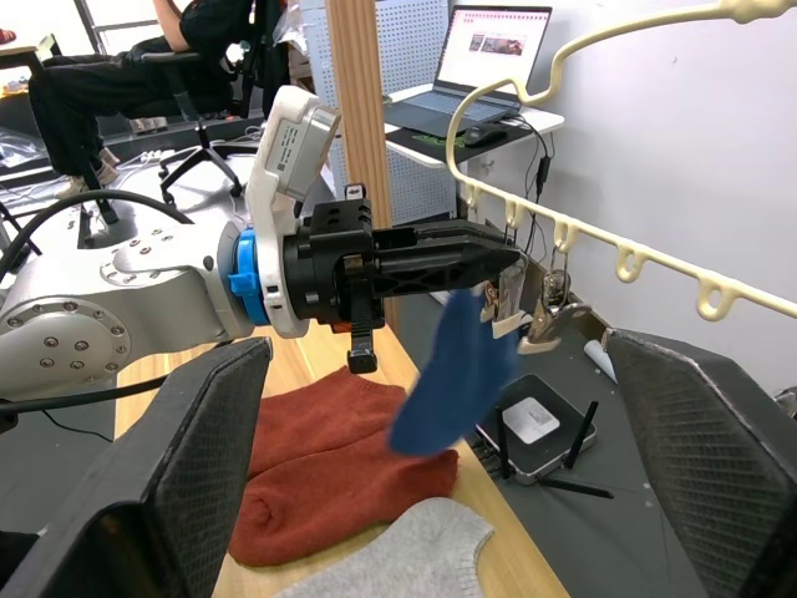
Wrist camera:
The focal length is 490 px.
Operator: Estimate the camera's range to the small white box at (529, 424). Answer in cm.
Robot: The small white box at (529, 424) sits about 112.3 cm away.
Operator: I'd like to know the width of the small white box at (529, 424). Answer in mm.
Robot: 97 mm, roughly.
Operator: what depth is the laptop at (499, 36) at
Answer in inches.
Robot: The laptop at (499, 36) sits about 47.0 in away.
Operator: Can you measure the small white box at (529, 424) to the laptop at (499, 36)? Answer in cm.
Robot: They're about 93.9 cm apart.
